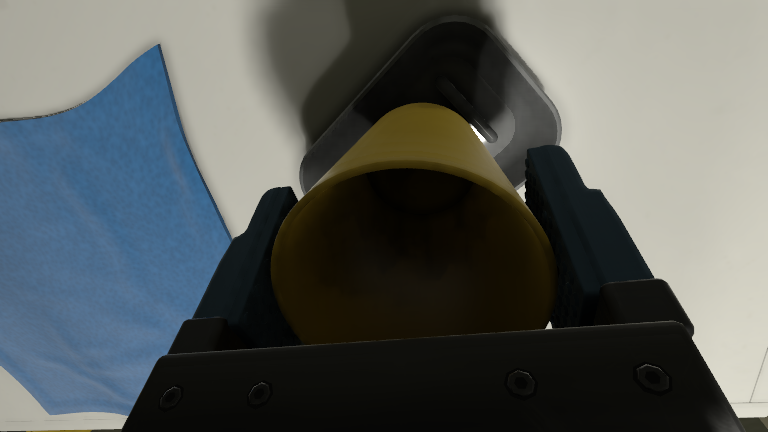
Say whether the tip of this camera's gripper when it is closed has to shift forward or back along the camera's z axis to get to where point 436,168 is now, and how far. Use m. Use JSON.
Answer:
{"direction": "back", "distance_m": 0.049}

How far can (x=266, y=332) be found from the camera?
0.327 ft

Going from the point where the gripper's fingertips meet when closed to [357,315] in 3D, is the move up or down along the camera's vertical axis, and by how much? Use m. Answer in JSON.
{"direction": "down", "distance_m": 0.036}

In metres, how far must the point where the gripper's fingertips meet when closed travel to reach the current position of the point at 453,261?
0.04

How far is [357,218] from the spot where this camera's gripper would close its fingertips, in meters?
0.04

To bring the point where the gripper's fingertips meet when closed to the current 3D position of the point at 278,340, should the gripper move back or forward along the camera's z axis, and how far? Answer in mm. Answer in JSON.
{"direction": "back", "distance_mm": 26}

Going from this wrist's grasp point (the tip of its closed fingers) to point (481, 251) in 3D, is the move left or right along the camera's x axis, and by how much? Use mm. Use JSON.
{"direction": "right", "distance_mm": 28}

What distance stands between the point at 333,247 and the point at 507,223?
0.06m

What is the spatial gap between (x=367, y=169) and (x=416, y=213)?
0.11 metres

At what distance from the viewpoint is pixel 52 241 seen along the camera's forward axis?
0.28 m

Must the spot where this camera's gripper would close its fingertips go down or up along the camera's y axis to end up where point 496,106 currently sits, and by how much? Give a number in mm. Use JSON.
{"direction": "up", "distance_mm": 53}

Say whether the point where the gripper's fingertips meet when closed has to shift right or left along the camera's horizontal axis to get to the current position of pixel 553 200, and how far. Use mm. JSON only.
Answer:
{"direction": "right", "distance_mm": 32}

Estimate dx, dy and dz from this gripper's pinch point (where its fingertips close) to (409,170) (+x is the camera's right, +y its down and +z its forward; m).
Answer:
(0.003, -0.021, 0.054)

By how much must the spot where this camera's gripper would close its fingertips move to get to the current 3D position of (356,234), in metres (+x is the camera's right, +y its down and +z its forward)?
(-0.021, 0.009, 0.029)

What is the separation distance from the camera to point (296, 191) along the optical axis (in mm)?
235

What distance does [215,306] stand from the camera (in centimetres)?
9.2

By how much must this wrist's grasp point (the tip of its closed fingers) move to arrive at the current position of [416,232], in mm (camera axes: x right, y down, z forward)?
(6, 9, 52)

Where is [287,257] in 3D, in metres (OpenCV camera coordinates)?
(-0.027, 0.012, 0.106)

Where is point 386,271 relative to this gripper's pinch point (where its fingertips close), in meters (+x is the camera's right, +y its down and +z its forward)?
(-0.009, 0.024, 0.025)

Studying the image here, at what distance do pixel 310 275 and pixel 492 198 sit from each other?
0.08 m
